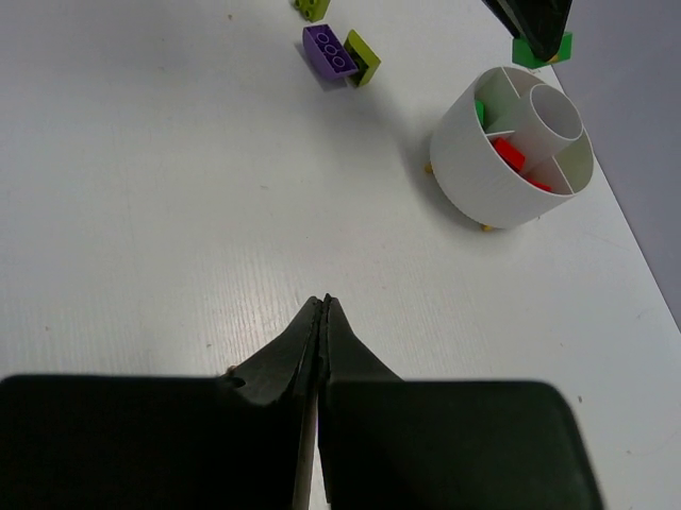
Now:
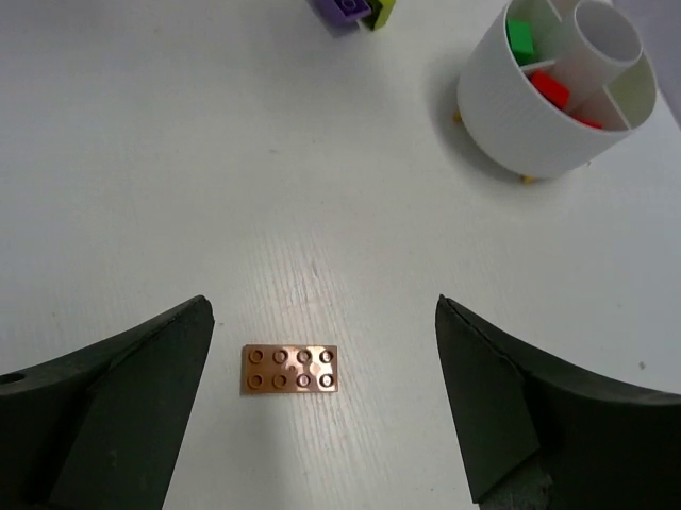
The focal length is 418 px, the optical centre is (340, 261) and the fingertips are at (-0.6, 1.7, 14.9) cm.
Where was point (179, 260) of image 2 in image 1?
[172, 283]
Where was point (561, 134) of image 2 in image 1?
[517, 192]
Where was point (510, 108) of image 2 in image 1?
[475, 167]
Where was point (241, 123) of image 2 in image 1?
[236, 159]
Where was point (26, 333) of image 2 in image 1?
[17, 345]
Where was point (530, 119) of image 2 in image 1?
[492, 178]
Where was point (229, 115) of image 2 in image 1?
[226, 150]
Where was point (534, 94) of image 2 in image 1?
[496, 156]
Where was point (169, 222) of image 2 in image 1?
[165, 246]
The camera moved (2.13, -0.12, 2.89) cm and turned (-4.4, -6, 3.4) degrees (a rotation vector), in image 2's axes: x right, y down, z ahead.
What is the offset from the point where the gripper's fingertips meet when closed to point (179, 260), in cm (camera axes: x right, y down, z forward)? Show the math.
Match in image 1: (172, 283)
Lens distortion: small
Without the rotation = (172, 283) rotated by (4.4, 6, -3.4) degrees = (222, 259)
Parallax in x = 222 - 179 = 43 px
Pixels from centre = 222 - 340 = -118 px
Depth = (focal length * move right - pixels from centre * move ahead) / parallax = (418 * 2.13 - (-118) * 2.89) / 43 = (890.34 - (-341.02)) / 43 = 1231.36 / 43 = 28.6 cm
Right of the camera = (x - centre x) * depth / focal length = (179 - 340) * 28.6 / 418 = -11.0 cm
Down from the camera = (y - centre y) * depth / focal length = (260 - 261) * 28.6 / 418 = -0.1 cm
Offset = (right, down, depth) - fingertips = (-11.0, -0.1, 28.6) - (-0.6, 1.7, 14.9) = (-10.4, -1.8, 13.7) cm
Would the fingertips close on that exact spot? no
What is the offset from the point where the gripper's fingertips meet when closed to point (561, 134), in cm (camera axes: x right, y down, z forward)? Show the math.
Match in image 1: (517, 192)
Lens distortion: small
Without the rotation = (517, 192) rotated by (4.4, 6, -3.4) degrees = (569, 141)
Parallax in x = 569 - 561 = 8 px, too small to triangulate
Estimated depth: about 31.7 cm
Right of the camera: about 16.9 cm
Down from the camera: about -9.8 cm
Offset = (right, down, depth) - fingertips = (16.9, -9.8, 31.7) - (-0.6, 1.7, 14.9) = (17.5, -11.5, 16.8) cm
Would the fingertips close on that exact spot? no
